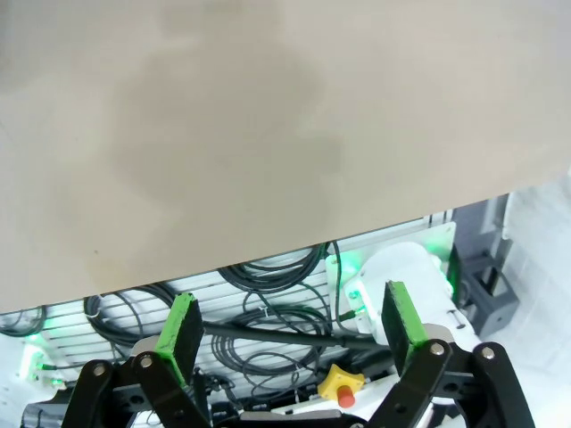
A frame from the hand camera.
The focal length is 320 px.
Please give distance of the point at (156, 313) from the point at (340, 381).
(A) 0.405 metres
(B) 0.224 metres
A
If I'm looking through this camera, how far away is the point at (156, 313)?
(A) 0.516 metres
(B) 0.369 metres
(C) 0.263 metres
A
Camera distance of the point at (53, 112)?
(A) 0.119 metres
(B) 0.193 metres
B
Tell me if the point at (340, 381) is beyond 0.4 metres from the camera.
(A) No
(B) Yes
B
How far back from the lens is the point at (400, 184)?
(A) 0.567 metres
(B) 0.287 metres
B
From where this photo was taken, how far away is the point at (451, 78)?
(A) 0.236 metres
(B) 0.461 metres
A
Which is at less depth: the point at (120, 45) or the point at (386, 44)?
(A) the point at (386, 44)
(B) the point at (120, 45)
B
